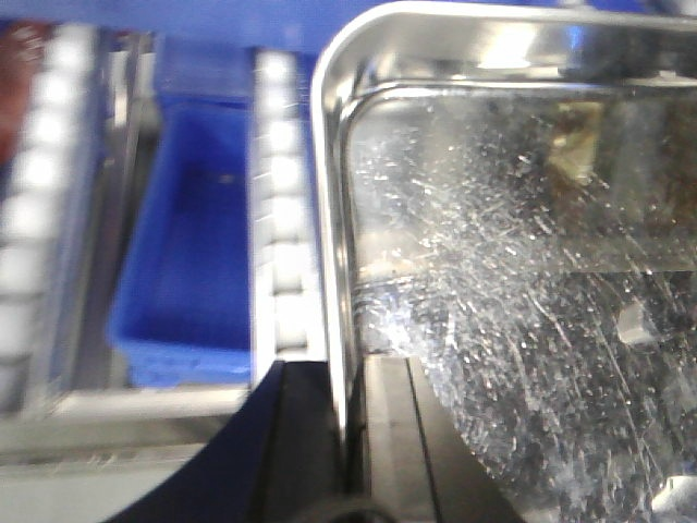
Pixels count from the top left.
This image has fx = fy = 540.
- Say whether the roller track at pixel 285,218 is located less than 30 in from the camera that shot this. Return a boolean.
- true
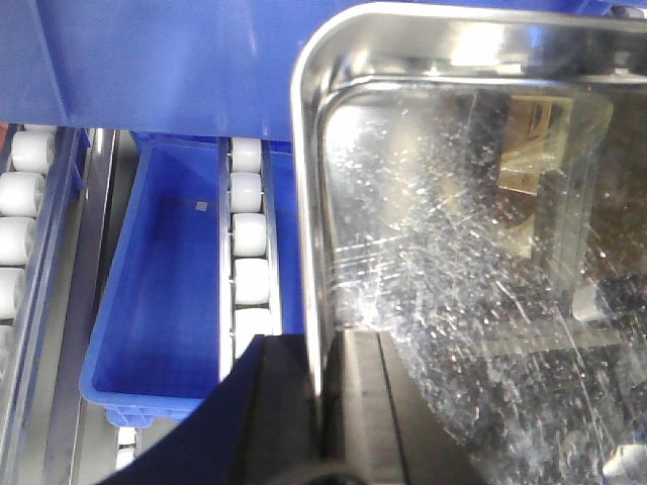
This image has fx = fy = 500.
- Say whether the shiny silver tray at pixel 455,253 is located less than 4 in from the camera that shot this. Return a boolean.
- false
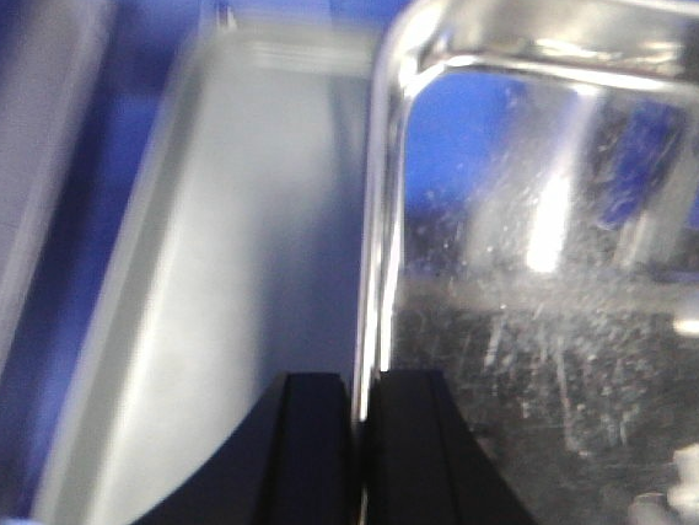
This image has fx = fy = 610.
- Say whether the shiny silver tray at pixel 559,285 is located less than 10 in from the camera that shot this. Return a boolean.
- true
